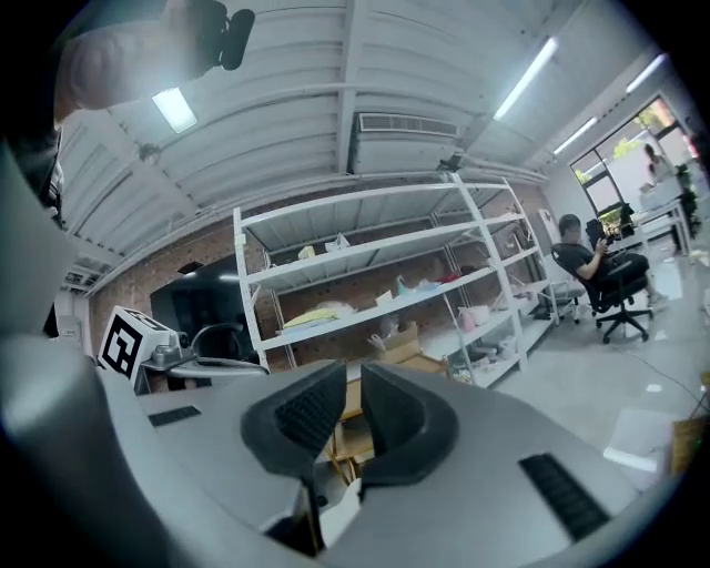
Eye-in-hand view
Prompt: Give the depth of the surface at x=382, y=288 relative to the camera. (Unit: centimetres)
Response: 181.4

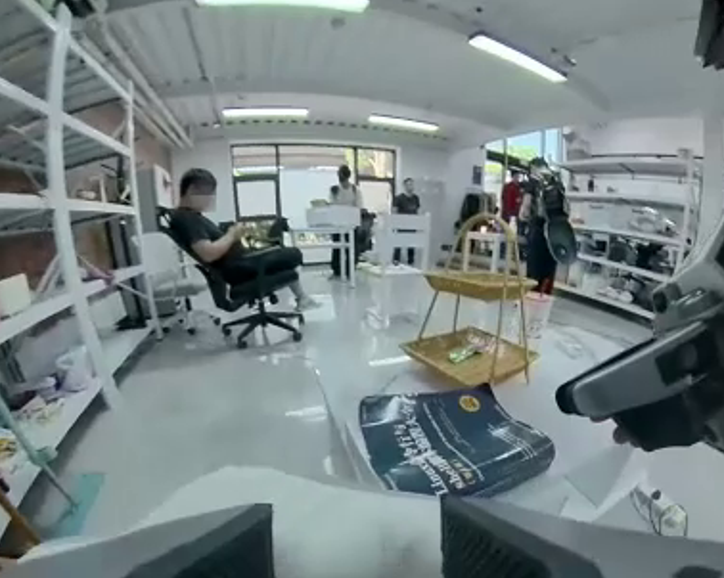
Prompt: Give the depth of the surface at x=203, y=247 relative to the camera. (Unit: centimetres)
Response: 168.7

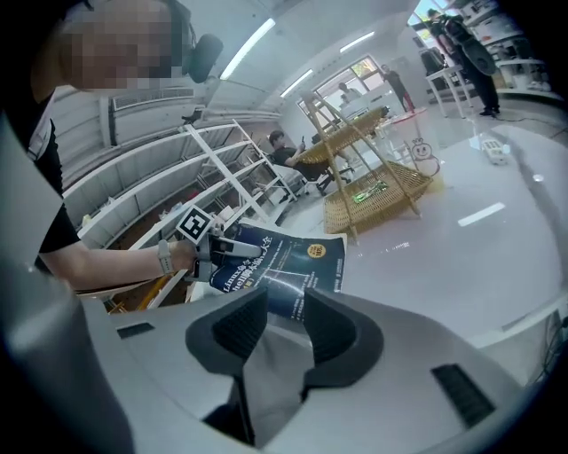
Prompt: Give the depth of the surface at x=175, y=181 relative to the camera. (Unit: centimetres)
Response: 135.9

